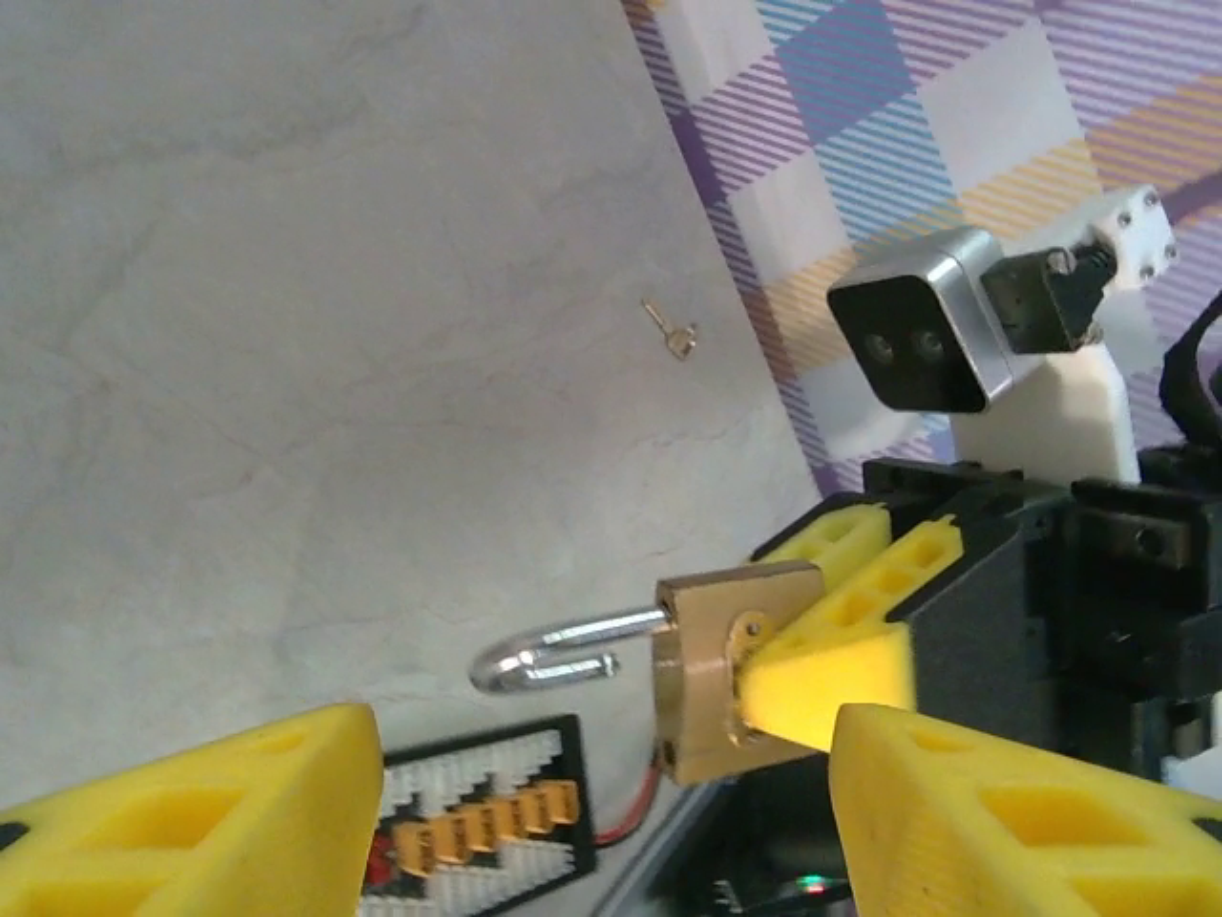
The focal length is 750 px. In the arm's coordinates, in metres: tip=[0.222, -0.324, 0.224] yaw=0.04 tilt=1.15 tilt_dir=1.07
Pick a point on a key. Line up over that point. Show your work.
Key: at (671, 333)
Where the gripper would land: (71, 788)
Error right in the image: about 0.282 m
Error up in the image: about 0.297 m
Image right, in the arm's axes = (cos(yaw), sin(yaw)) = (cos(0.04), sin(0.04)) = (0.999, 0.040)
Image up, in the arm's axes = (-sin(yaw), cos(yaw)) = (-0.040, 0.999)
Move = error right * image right + error up * image up = 0.282 * (0.999, 0.040) + 0.297 * (-0.040, 0.999) = (0.270, 0.308) m
New position = tip + move = (0.222, -0.324) + (0.270, 0.308) = (0.492, -0.016) m
Length of the move = sqrt(0.270^2 + 0.308^2) = 0.410 m
Lined up before the move (within 0.02 m)? 0.410 >= 0.02, so no
